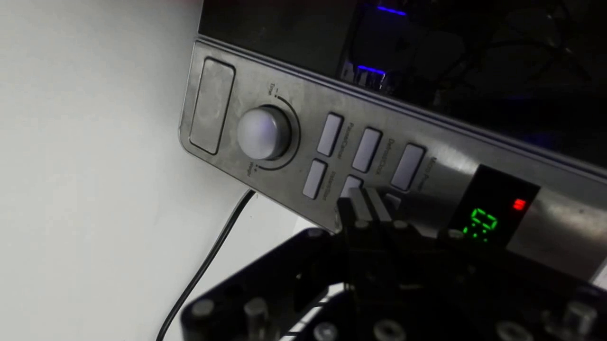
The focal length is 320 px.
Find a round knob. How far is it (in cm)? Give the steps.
Position in the image: (264, 131)
Endpoints: (237, 132), (291, 132)
Size in the image = 291 - 237 = 54 px
Physical size ≈ 3.2 cm
Depth = focal length * physical size / size in the image = 320 * 3.2 / 54 = 19.0 cm
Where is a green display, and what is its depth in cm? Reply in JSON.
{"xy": [489, 219], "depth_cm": 14.3}
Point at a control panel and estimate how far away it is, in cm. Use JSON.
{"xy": [361, 161], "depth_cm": 16.7}
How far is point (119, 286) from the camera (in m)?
0.26
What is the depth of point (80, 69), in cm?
17.3
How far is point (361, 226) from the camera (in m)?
0.12
